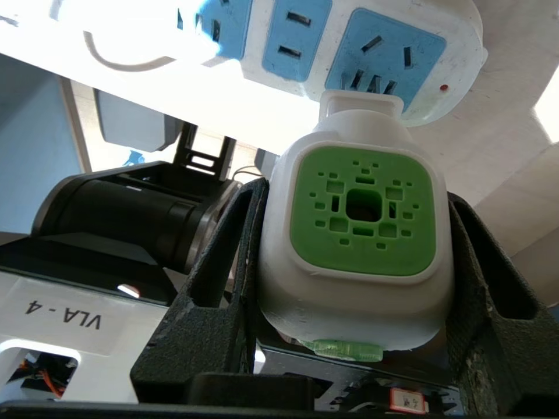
Let's figure out how wide the green grille seen at (x=363, y=210) is. Measure in inches. Leave out the unit. 1.5
